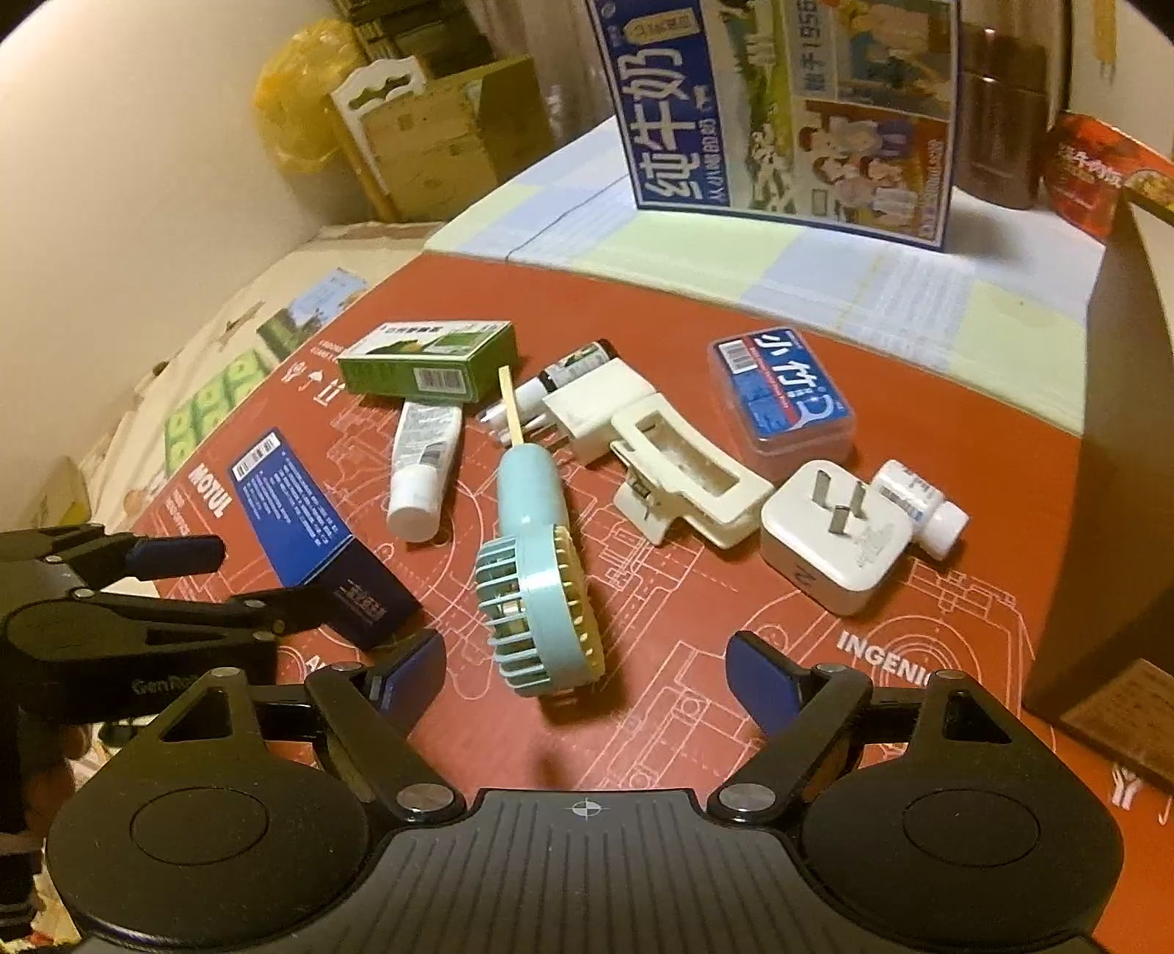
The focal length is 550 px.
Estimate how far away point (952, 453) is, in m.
0.243
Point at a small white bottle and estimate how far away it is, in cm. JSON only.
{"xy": [921, 503], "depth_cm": 20.4}
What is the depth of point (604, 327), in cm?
35.9
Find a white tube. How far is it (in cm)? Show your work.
Pixel: (423, 470)
Edge pixels: (391, 468), (452, 477)
Size in pixels = √((452 − 391)² + (477 − 468)²) = 62 px
Real size ≈ 3.4 cm
Distance = focal length × real size / size in pixels = 550 × 3.4 / 62 = 30.2 cm
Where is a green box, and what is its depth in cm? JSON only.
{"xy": [430, 360], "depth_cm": 31.2}
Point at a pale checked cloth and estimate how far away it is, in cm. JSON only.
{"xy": [734, 257], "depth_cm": 37.8}
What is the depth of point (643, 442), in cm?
25.4
